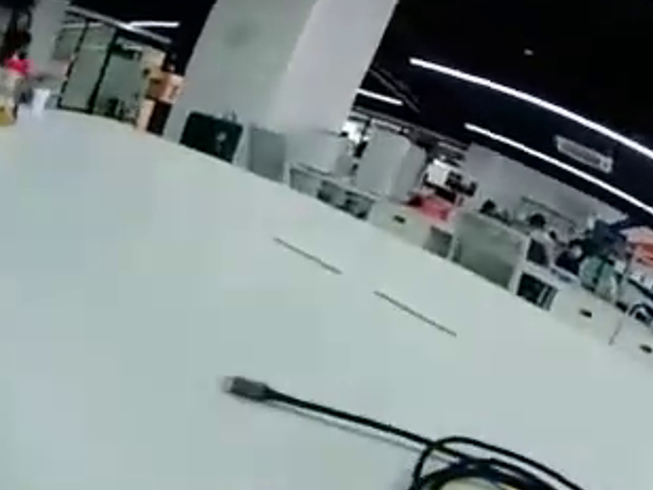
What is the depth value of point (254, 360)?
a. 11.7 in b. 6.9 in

a. 11.7 in

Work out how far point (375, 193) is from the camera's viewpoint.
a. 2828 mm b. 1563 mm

a. 2828 mm

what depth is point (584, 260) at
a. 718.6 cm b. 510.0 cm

b. 510.0 cm

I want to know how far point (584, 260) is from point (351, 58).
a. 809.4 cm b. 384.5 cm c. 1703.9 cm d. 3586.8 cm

b. 384.5 cm

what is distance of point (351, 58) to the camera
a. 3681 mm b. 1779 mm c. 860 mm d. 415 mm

a. 3681 mm

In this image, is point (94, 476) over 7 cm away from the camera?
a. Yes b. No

a. Yes

